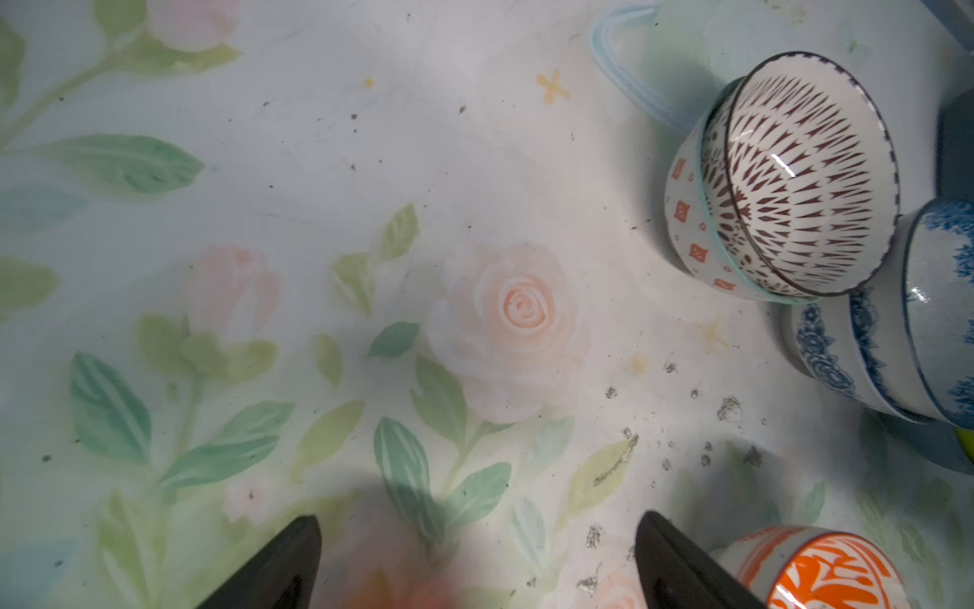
[request] sideways + vertical offset from gripper axis to the leaf-patterned bowl located at (x=799, y=163)
A rough figure will do.
[reply] right 8 in and up 3 in
[request] How far forward until the jaws are level with the leaf-patterned bowl located at (x=799, y=163)? A rough figure will do.
[reply] 6 in
